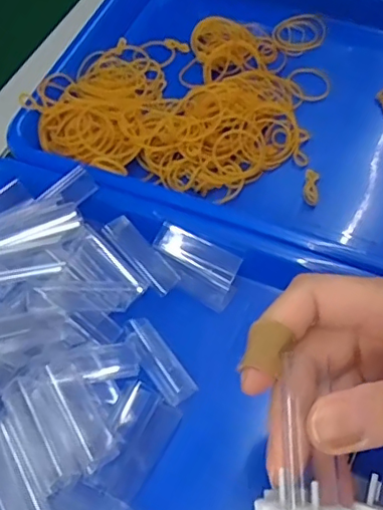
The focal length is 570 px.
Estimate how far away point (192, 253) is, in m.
0.350
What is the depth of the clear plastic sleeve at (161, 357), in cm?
32.7
